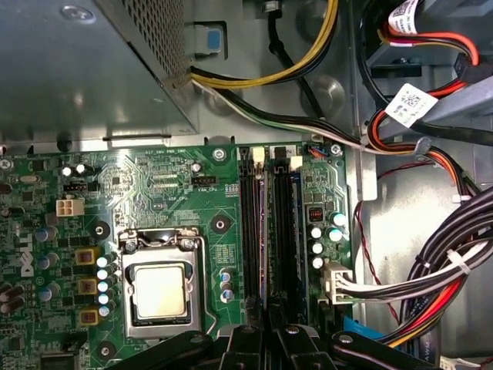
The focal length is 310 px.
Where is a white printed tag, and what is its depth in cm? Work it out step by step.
Pixel: (411, 103)
Opposite edges: (397, 94), (423, 115)
Apparent span = sqrt((423 - 397)**2 + (115 - 94)**2) = 33 px
True span ~ 1.3 cm
Distance = focal length * true span / apparent span = 310 * 1.3 / 33 = 12.2 cm
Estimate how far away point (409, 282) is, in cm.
14.3
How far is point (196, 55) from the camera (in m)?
0.202
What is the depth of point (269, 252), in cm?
18.3
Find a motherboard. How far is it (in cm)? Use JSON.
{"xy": [134, 248], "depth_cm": 18.6}
